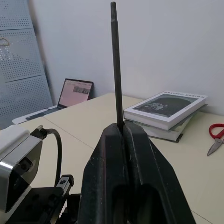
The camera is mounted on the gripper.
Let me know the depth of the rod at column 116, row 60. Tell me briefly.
Maybe 92 millimeters.

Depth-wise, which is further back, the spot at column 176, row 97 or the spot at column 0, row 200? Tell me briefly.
Looks like the spot at column 176, row 97.

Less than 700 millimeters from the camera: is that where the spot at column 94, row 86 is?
No.

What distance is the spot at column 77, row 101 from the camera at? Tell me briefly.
It's about 1094 millimeters away.

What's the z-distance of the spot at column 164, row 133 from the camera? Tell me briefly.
Approximately 484 millimeters.

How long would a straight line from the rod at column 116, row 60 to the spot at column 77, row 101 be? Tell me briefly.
My estimate is 1024 millimeters.

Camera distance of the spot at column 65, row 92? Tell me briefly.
It's 1208 millimeters away.

